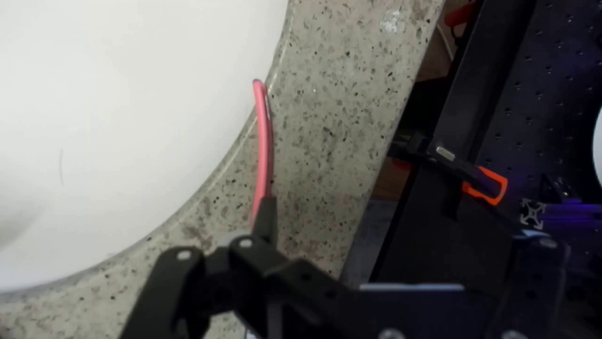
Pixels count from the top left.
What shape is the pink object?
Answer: It is long, thin and slightly curved.
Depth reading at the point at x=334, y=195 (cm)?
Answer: 24.7cm.
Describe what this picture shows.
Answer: A dark gripper reaches over a speckled counter beside a smooth white basin, with a thin pink object near the basin's edge and dark equipment with an orange-red part on the right.
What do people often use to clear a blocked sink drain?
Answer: A plunger
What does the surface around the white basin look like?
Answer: It is a grey-beige countertop with dark speckles.
